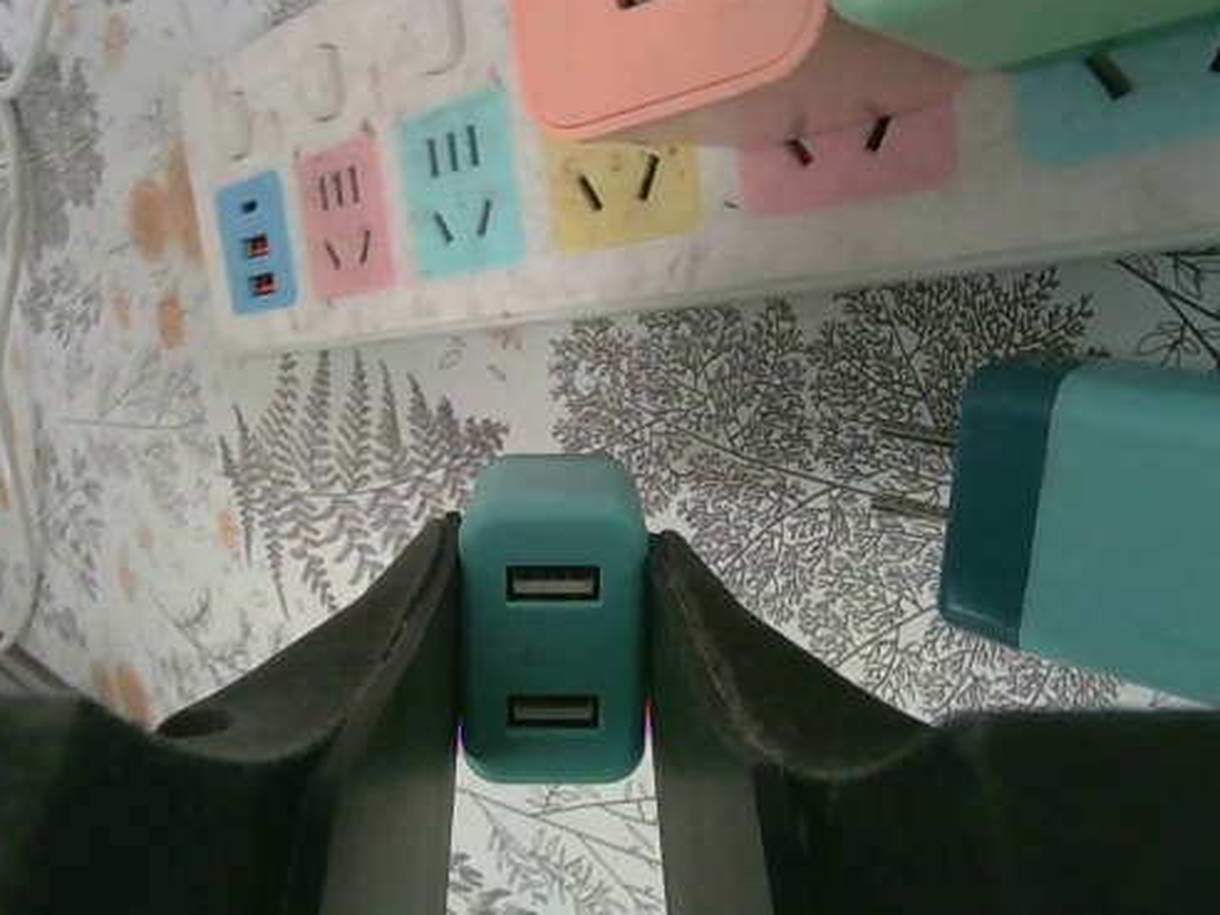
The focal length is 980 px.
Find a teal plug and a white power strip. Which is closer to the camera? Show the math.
Teal plug: at (1146, 514), depth ~ 12.3 cm
White power strip: at (380, 192), depth ~ 21.3 cm
Depths: 12.3 < 21.3
Closer: teal plug
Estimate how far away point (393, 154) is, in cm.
20.8
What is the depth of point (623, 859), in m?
0.245
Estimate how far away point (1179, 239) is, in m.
0.113
